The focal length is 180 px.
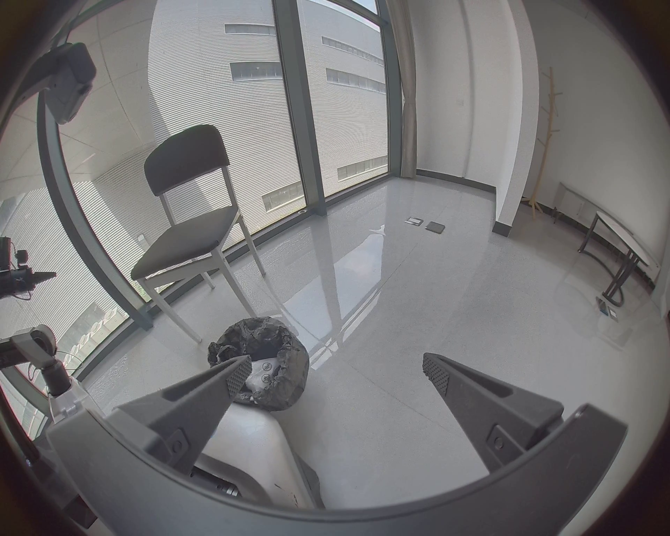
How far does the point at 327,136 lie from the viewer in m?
1.36

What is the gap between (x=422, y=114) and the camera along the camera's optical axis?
5.689ft

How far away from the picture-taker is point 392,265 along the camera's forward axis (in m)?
0.94

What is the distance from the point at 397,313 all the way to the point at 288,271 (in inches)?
24.26

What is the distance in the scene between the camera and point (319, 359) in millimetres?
609

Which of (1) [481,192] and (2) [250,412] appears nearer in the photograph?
(2) [250,412]

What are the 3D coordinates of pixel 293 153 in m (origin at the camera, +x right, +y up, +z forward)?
(-0.315, 0.882, 1.227)

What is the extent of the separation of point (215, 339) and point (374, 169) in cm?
230.3

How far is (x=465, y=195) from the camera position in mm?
1653

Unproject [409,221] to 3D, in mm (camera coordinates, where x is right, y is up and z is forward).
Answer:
(567, 359, 1283)

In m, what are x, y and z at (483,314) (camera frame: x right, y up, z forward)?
(0.654, -0.202, 0.639)

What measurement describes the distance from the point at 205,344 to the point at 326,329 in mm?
561

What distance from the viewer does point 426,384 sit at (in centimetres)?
49.5

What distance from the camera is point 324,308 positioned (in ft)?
2.57

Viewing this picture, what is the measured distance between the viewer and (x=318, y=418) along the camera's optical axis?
45.7cm

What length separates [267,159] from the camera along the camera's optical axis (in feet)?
3.61

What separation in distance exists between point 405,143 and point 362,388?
2.54 meters

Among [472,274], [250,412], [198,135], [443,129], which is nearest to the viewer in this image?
[250,412]

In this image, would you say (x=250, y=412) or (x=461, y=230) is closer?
(x=250, y=412)

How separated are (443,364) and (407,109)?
8.632 ft

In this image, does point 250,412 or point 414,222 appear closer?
point 250,412

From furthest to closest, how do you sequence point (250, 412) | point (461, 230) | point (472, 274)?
point (461, 230) → point (472, 274) → point (250, 412)

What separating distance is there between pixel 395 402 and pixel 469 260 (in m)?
0.86
